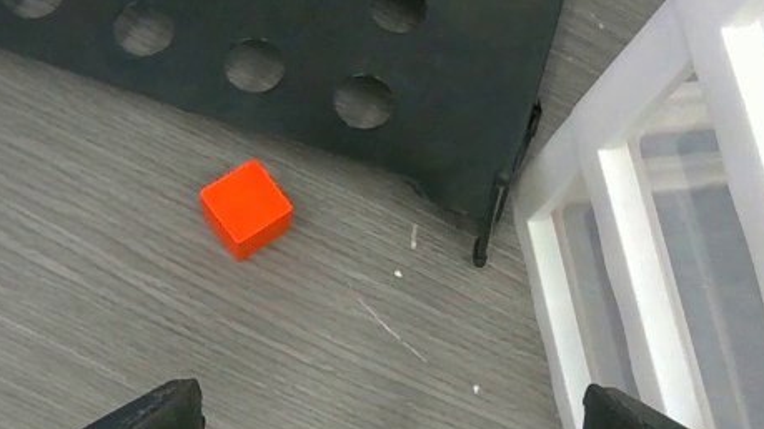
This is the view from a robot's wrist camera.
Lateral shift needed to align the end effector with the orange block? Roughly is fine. left: 5 centimeters
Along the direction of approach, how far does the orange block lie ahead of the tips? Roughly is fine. 12 centimeters
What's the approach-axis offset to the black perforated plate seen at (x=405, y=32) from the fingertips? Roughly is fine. 21 centimeters
